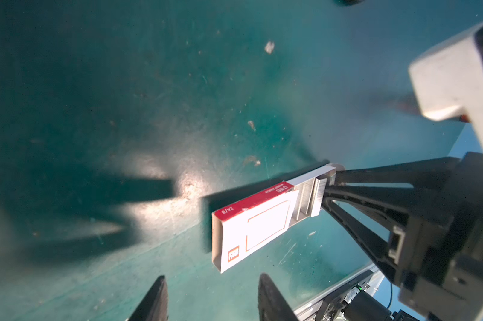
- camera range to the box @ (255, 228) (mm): 133
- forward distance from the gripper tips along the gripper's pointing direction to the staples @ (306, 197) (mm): 73
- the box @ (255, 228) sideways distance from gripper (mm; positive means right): +29
